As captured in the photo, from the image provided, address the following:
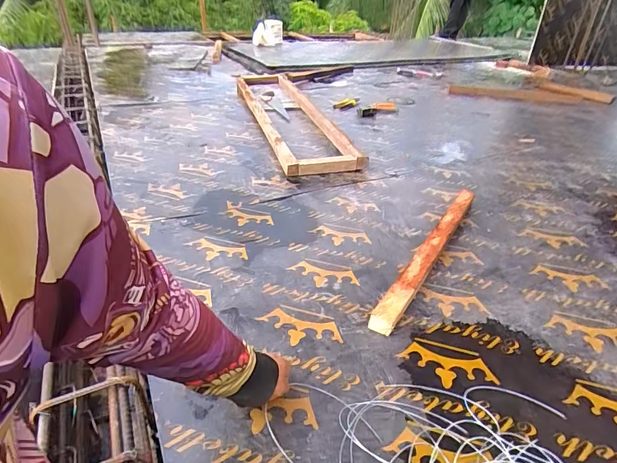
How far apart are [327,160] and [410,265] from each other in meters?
0.613

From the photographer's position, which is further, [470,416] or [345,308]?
[345,308]

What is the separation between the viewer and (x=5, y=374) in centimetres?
14.8

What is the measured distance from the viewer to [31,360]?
6.38 inches

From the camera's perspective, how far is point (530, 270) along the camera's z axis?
0.920 meters

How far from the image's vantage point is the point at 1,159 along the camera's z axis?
11.8cm

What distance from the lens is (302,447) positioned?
0.541 m

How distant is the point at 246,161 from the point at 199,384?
1.062 meters

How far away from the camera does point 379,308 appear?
746mm

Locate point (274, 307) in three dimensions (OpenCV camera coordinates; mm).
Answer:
(-71, 158, 789)

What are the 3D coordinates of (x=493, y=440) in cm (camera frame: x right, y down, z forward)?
(27.3, 30.8, 55.9)

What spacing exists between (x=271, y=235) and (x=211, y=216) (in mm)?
201

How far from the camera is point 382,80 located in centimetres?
241.5

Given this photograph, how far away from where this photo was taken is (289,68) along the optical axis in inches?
95.07

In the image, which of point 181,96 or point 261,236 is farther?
point 181,96

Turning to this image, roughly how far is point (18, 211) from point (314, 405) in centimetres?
56.3

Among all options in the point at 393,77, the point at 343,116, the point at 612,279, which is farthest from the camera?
the point at 393,77

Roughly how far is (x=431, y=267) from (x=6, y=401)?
84.6 cm

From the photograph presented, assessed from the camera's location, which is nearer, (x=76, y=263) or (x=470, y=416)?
(x=76, y=263)

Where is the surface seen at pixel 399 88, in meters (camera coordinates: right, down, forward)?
(0.566, -0.890, 2.436)

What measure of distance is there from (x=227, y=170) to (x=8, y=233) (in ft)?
4.096

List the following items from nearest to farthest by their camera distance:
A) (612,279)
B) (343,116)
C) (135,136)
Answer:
(612,279) → (135,136) → (343,116)

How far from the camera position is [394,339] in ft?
2.390
